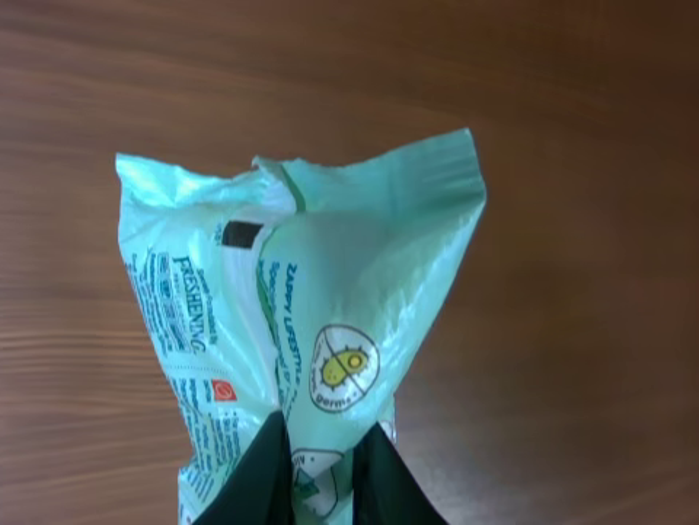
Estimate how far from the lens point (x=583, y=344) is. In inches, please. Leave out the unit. 12.5
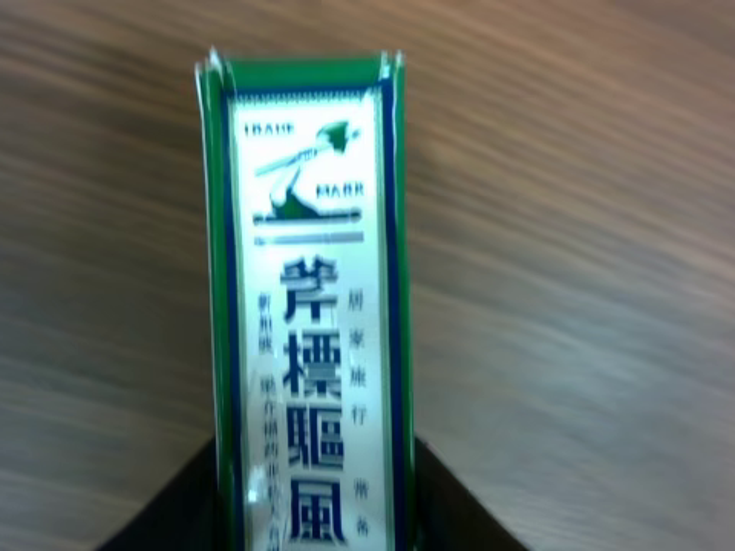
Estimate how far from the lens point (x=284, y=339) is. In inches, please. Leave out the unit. 2.9
